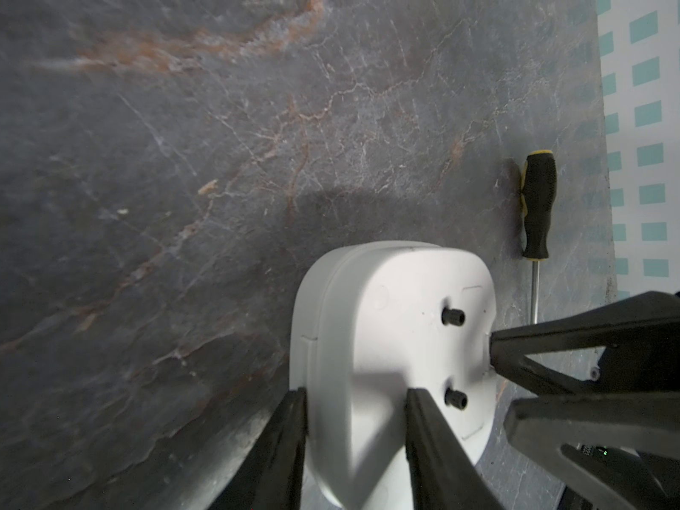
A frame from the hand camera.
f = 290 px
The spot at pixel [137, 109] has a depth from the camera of 8.5 centimetres.
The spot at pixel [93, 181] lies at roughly 7.9 centimetres from the camera.
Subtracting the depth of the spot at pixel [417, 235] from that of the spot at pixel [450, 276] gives -4.5 centimetres.
